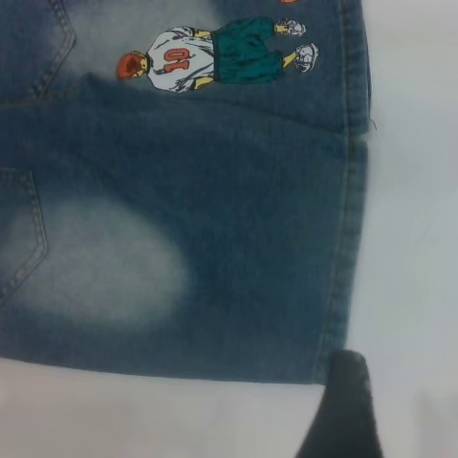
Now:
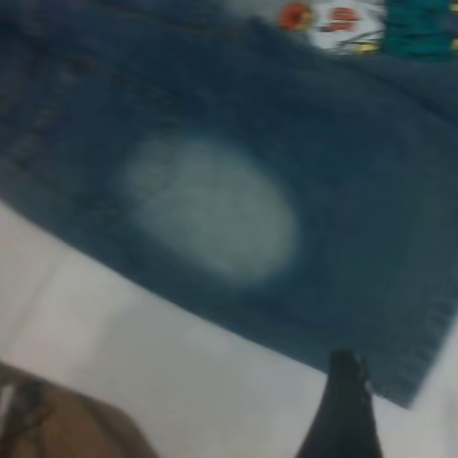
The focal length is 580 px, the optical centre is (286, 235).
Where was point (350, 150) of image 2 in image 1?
[213, 177]
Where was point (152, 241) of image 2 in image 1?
[43, 314]
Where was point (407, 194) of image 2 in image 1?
[275, 203]
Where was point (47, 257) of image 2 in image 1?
out of view
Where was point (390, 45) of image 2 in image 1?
[223, 74]
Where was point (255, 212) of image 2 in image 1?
[139, 258]
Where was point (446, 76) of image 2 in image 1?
[281, 91]
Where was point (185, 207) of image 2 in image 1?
[68, 272]
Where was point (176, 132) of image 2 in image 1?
[42, 203]
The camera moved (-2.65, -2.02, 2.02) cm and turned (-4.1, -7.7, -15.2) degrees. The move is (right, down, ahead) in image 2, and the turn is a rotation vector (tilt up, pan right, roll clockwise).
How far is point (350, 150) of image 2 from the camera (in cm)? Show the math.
Same point in image 1: (213, 177)
Lens distortion: small
With the camera's turn undone = (213, 177) rotated by (4.1, 7.7, 15.2) degrees = (313, 129)
Parallax in x = 313 − 350 = -37 px
Pixels from centre = 313 − 286 = 27 px
Depth = (focal length × move right − pixels from centre × move ahead) ÷ parallax = (580 × (-2.65) − 27 × 2.02) ÷ (-37) = (-1537 − 54.54) ÷ (-37) = -1591.54 ÷ (-37) = 43.0 cm
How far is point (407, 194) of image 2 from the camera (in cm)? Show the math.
Same point in image 1: (275, 203)
Lens distortion: small
With the camera's turn undone = (275, 203) rotated by (4.1, 7.7, 15.2) degrees = (367, 170)
Parallax in x = 367 − 407 = -40 px
Pixels from centre = 367 − 286 = 81 px
Depth = (focal length × move right − pixels from centre × move ahead) ÷ parallax = (580 × (-2.65) − 81 × 2.02) ÷ (-40) = (-1537 − 163.62) ÷ (-40) = -1700.62 ÷ (-40) = 42.5 cm
